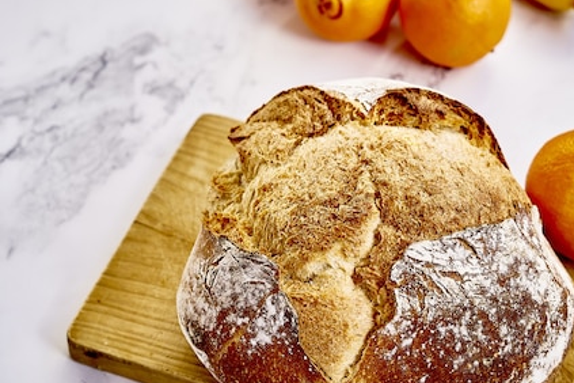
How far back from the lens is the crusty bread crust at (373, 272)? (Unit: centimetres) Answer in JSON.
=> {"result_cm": 85.9}
